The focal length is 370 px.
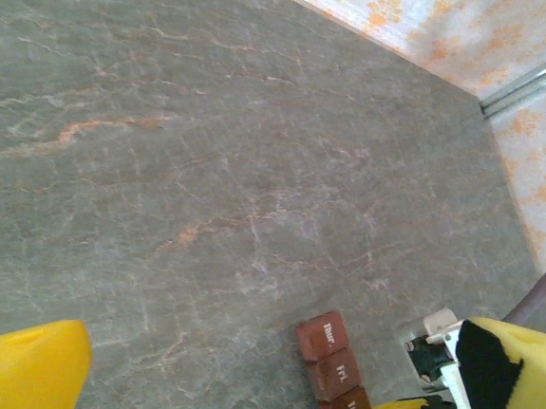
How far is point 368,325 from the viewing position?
13.95 inches

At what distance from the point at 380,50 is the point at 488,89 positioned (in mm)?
291

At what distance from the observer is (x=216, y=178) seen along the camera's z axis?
0.322 m

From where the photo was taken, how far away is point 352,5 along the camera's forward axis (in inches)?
20.66

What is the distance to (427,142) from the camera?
54.1 cm

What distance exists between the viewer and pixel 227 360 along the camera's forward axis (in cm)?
27.0

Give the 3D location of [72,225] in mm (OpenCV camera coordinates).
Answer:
(-134, 14, 247)

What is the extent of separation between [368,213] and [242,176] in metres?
0.156

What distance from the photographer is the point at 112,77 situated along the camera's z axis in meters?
0.303

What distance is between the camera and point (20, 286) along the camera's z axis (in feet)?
0.718

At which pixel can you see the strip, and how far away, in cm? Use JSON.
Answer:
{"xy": [333, 370], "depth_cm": 27.8}

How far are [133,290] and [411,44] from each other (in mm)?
567

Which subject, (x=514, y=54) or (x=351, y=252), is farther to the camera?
(x=514, y=54)

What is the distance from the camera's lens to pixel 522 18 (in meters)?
0.568

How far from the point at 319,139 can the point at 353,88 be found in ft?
0.400

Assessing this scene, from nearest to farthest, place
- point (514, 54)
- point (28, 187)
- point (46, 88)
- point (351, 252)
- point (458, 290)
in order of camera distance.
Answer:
point (28, 187), point (46, 88), point (351, 252), point (458, 290), point (514, 54)

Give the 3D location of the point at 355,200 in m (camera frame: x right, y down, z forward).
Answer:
(0.090, -0.004, 0.409)

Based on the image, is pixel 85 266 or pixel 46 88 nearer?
pixel 85 266
